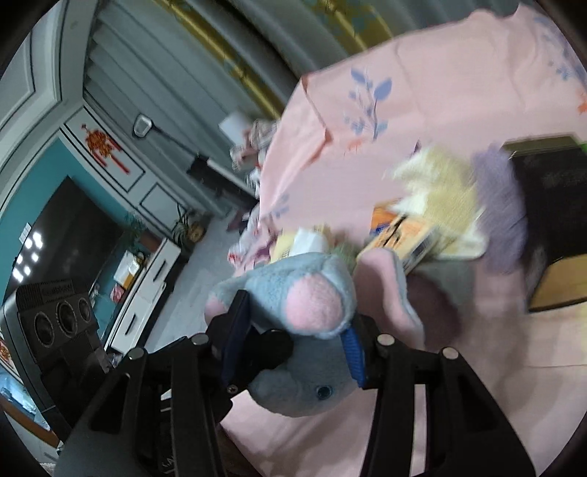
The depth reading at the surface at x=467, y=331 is fifteen centimetres.
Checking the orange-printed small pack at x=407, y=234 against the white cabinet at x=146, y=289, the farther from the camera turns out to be the white cabinet.
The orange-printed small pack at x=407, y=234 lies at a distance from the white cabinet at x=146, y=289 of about two hundred fourteen centimetres.
